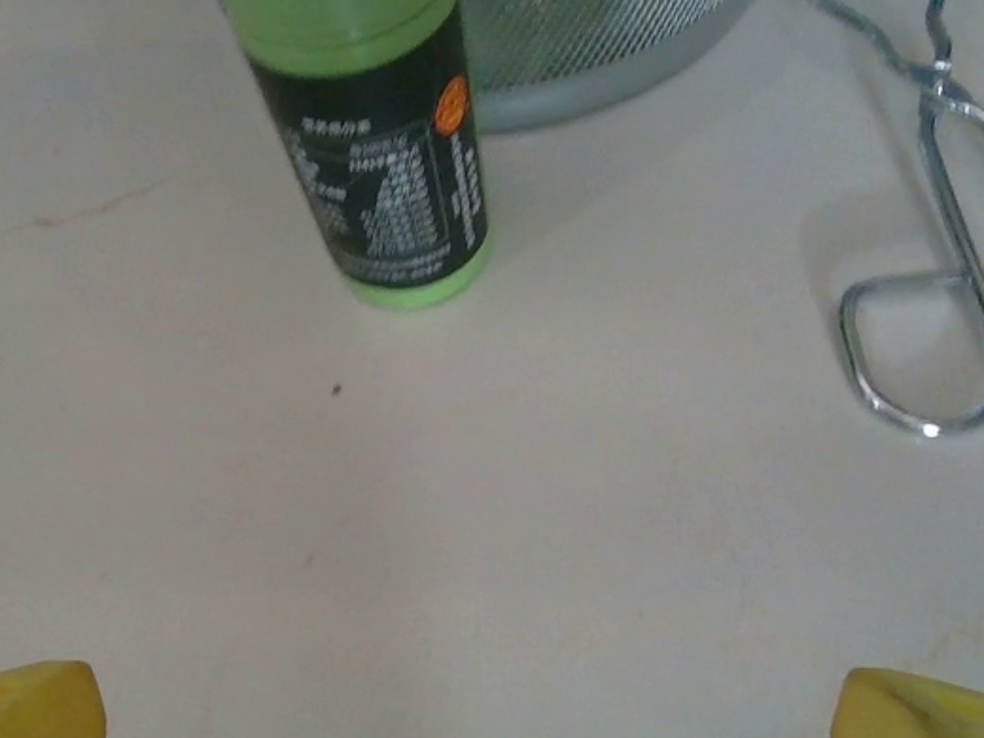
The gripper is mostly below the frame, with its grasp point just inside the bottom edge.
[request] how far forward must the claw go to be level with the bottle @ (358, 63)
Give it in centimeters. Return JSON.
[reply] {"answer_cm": 9.5}
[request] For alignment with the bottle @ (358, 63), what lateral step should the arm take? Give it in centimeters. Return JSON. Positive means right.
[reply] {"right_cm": -2.2}
